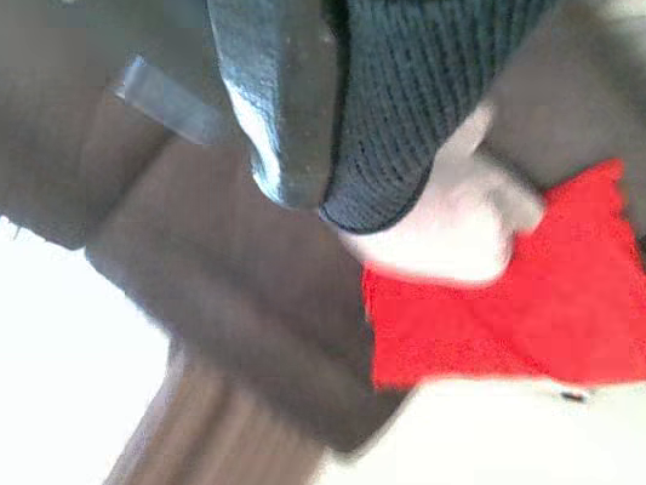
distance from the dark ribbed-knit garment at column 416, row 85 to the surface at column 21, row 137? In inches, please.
It's about 39.2 in.
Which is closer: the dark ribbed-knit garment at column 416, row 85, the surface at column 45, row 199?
I'd say the dark ribbed-knit garment at column 416, row 85.
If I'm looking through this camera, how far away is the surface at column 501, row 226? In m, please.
Close to 0.666 m.
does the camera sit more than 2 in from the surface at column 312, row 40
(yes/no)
yes
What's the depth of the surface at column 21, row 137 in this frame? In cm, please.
About 87.7 cm from the camera.
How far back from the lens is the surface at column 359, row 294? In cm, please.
Approximately 105.1 cm.
